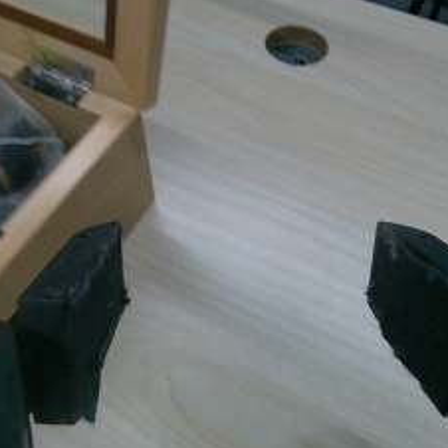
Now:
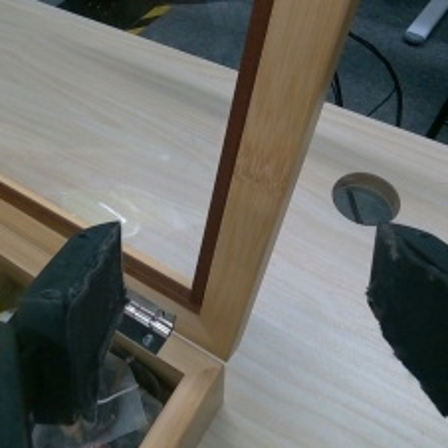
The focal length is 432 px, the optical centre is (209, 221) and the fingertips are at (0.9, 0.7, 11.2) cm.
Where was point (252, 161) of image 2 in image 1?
out of view
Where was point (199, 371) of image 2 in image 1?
[114, 114]
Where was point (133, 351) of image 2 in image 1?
[58, 117]
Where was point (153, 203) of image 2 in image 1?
out of view
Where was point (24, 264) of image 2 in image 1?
out of view
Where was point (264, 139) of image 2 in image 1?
out of view
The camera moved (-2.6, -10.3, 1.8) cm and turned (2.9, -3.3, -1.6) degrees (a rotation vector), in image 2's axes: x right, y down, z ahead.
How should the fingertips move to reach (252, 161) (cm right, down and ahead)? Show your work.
Match in image 1: out of view, so can't triangulate
Depth ~ 13.1 cm
Right of the camera = (x - centre x) * depth / focal length = (252 - 209) * 13.1 / 432 = 1.3 cm
Down from the camera = (y - centre y) * depth / focal length = (161 - 221) * 13.1 / 432 = -1.8 cm
From the fingertips = (right, down, depth) - fingertips = (1.3, -1.8, 13.1) - (0.9, 0.7, 11.2) = (0.4, -2.5, 1.9) cm
Between the fingers? no
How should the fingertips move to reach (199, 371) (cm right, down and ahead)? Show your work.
Match in image 1: (114, 114)
Lens distortion: small
With the camera's turn undone = (114, 114) rotated by (-2.9, 3.3, 1.6) degrees = (143, 136)
Shift in y = 136 - 371 = -235 px
Pixels from centre = 136 - 221 = -85 px
Depth = (focal length * move down - pixels from centre * move ahead) / shift = (432 * (-10.3) - (-85) * 1.8) / (-235) = (-4449.6 - (-153)) / (-235) = -4296.6 / (-235) = 18.3 cm
Right of the camera = (x - centre x) * depth / focal length = (199 - 209) * 18.3 / 432 = -0.4 cm
Down from the camera = (y - centre y) * depth / focal length = (371 - 221) * 18.3 / 432 = 6.4 cm
From the fingertips = (right, down, depth) - fingertips = (-0.4, 6.4, 18.3) - (0.9, 0.7, 11.2) = (-1.3, 5.7, 7.1) cm
Between the fingers? no
